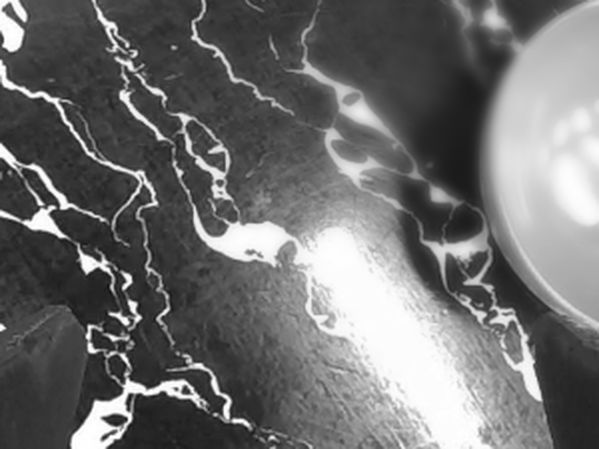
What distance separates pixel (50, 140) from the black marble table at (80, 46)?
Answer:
35 mm
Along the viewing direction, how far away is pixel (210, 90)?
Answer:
277 mm
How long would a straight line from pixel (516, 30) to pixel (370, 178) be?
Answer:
84 mm
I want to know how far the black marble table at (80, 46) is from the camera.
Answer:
272 mm
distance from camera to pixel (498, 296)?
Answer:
284 mm
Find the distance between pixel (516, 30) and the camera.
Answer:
299 mm
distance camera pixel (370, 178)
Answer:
282 mm
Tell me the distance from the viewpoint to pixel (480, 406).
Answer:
277 mm
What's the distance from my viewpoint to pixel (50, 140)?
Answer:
266 mm
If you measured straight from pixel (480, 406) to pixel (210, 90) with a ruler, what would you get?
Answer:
148 mm
